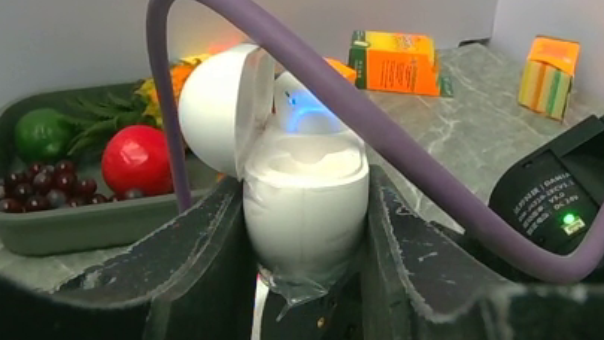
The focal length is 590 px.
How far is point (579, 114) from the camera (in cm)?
85.3
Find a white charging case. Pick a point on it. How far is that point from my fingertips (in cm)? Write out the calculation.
Where the fingertips would meet: at (314, 174), depth ≈ 14.9 cm
White charging case: at (302, 164), depth ≈ 11.3 cm
Ahead = object depth - fingertip depth = 11.3 - 14.9 = -3.6 cm
Right of the fingertips ≈ -0.1 cm
Down from the fingertips ≈ -0.6 cm
Distance = sqrt(ahead^2 + right^2 + down^2) = sqrt((-3.6)^2 + (-0.1)^2 + (-0.6)^2) = 3.7 cm
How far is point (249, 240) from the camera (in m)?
0.113
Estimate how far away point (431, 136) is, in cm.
77.4
